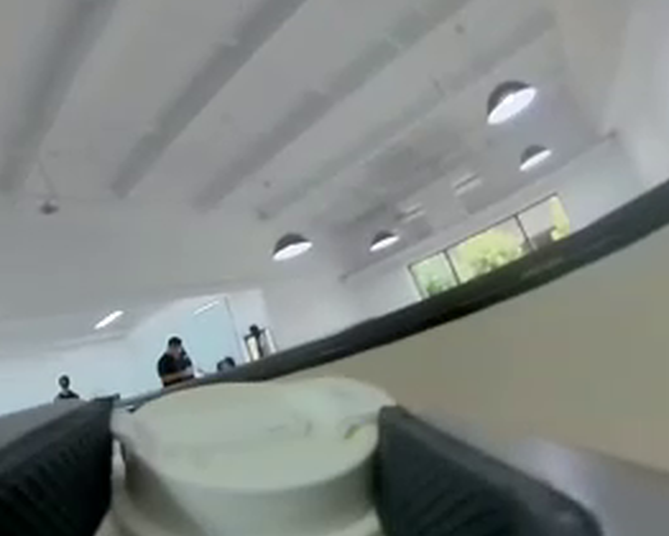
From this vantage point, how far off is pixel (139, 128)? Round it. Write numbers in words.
three hundred sixty-five centimetres
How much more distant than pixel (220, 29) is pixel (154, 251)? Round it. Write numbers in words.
two hundred six centimetres
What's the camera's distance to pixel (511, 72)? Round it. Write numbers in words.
four hundred seventy-two centimetres
